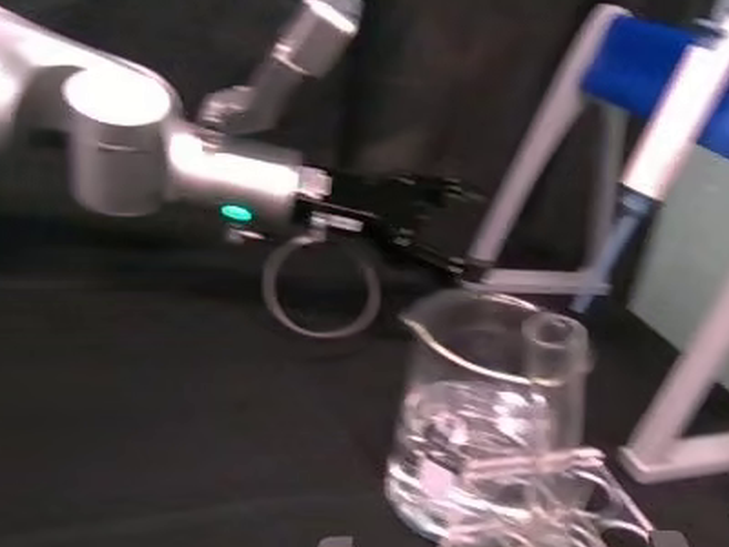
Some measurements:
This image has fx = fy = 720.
**Seen from the camera, which is farther off, the surface at (494, 391) or the surface at (250, 498)?**
surface at (250, 498)

**Along the viewing direction, how far away is the surface at (39, 104), in mm? Leave out the unit.**
512

**How far is the surface at (0, 529) from me, looking through this camera, in mm? Leave out the unit.**
359

**Now determine: the surface at (321, 443) or the surface at (234, 507), which is farther from the camera?**
surface at (321, 443)

